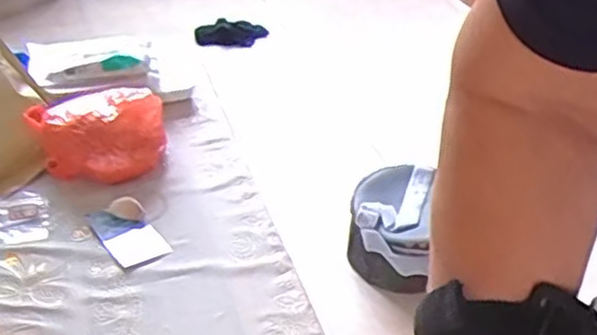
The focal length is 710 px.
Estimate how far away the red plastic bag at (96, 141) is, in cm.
76.7
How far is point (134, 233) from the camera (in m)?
0.68
